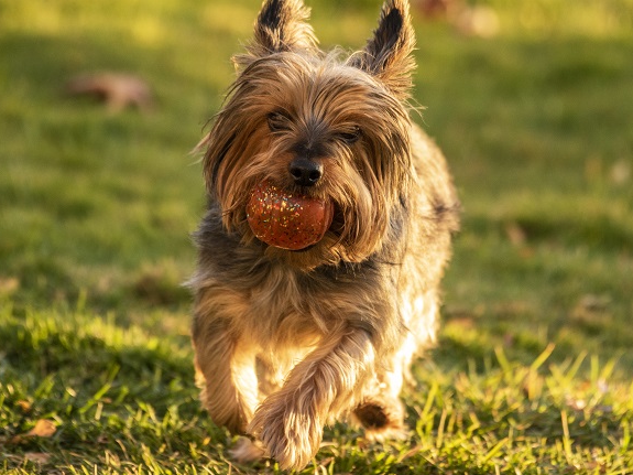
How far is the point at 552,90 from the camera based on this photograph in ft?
38.2

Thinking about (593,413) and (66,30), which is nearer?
(593,413)

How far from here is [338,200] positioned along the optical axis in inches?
153

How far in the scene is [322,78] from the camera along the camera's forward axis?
3.97m

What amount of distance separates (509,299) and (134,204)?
3.02 m

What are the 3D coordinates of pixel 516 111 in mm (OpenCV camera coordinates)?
(2061, -1291, 11151)

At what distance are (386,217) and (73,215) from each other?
458 cm

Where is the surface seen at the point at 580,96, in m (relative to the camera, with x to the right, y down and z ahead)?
(2.79, -1.49, 11.43)

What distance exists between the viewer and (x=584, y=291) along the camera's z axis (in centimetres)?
757

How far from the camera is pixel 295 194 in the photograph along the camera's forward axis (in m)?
3.82

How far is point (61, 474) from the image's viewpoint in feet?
13.6

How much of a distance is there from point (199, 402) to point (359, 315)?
1.18 metres

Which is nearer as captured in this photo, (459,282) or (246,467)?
(246,467)

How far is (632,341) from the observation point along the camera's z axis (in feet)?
22.4

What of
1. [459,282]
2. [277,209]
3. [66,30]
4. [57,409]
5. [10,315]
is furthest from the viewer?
[66,30]

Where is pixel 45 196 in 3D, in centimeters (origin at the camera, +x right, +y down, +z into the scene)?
(-207, -31, 828)

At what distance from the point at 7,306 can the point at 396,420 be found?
2278mm

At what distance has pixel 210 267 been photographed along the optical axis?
4396 millimetres

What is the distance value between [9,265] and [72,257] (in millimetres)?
487

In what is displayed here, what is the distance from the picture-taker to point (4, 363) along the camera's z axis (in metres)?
5.11

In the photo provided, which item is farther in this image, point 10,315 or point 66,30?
point 66,30

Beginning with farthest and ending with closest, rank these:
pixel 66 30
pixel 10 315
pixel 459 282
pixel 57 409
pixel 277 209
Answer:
pixel 66 30 > pixel 459 282 > pixel 10 315 > pixel 57 409 > pixel 277 209

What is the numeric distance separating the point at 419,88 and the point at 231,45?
2.12 metres
